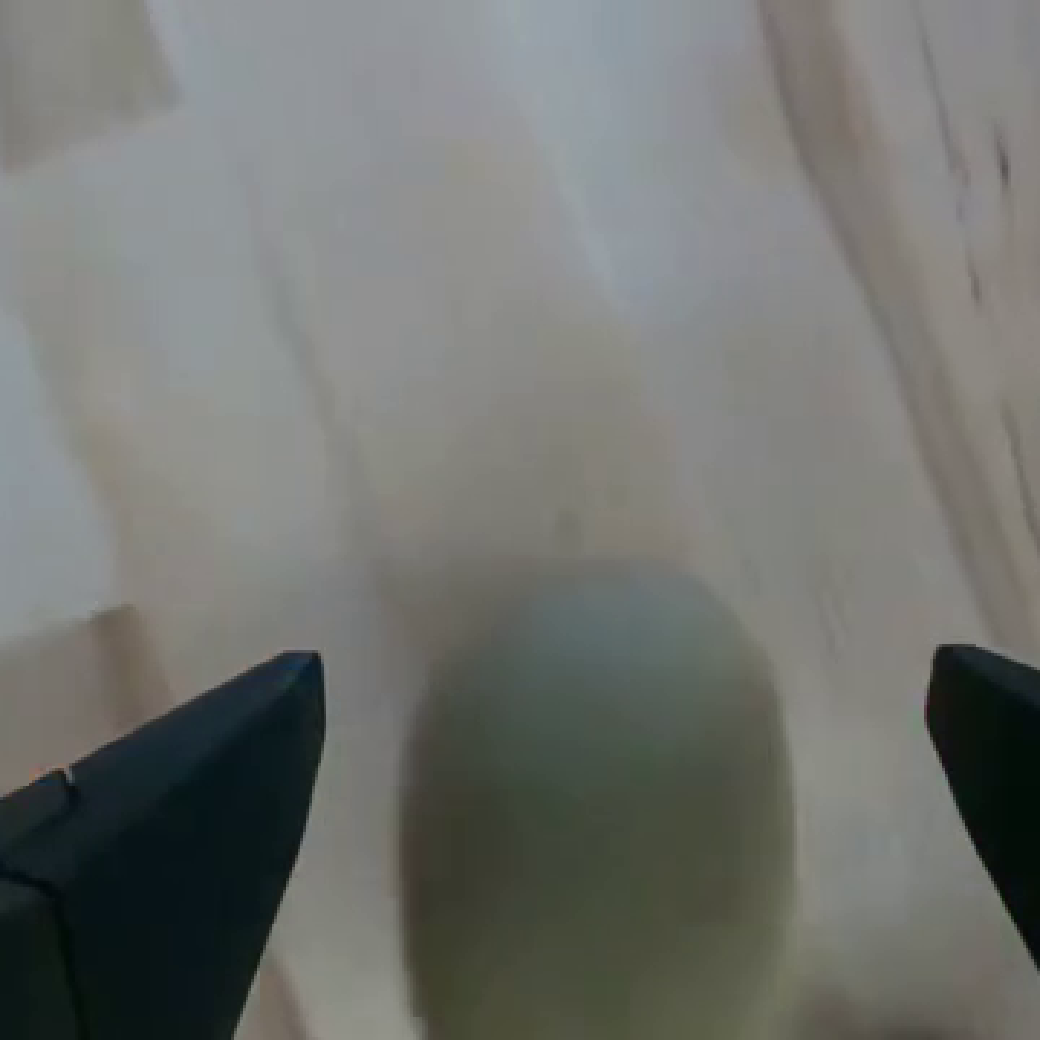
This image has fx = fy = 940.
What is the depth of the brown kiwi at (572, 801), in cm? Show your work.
Physical size ≈ 6.1 cm
Opposite edges: (402, 801), (792, 801)
Size in pixels = 792 − 402 = 390 px
Depth = focal length × physical size ÷ size in pixels = 940 × 6.1 ÷ 390 = 14.7 cm
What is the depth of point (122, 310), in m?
0.147
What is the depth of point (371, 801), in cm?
15.1
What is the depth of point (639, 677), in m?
0.143
